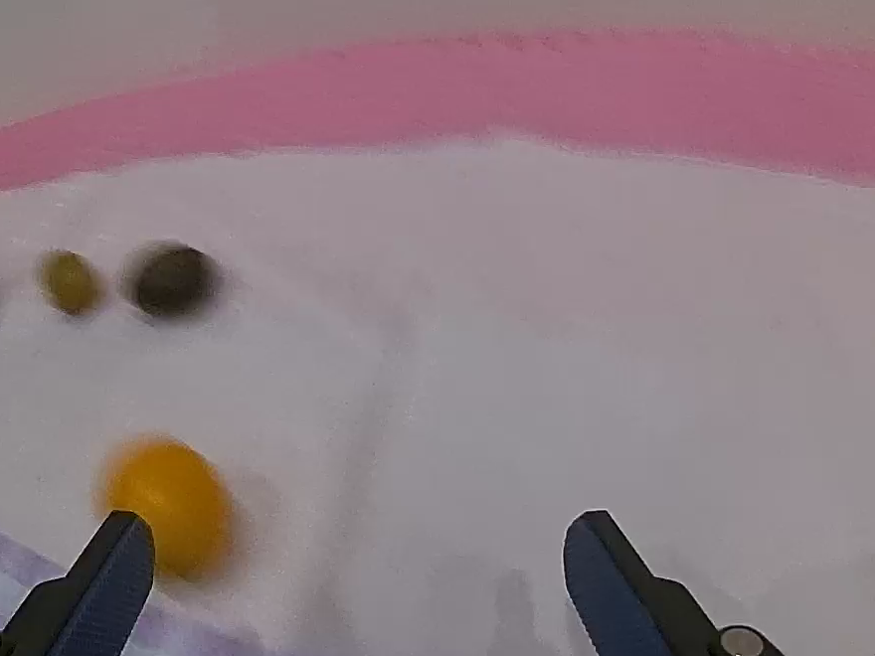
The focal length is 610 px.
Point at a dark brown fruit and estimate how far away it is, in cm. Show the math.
Location: (170, 282)
Edge pixels: (127, 281), (218, 281)
Size in pixels = 218 - 127 = 91 px
Real size ≈ 3.8 cm
Distance from the camera = focal length × real size / size in pixels = 610 × 3.8 / 91 = 25.5 cm
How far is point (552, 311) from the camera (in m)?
0.199
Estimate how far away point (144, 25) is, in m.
0.448
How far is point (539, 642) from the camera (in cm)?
13.0
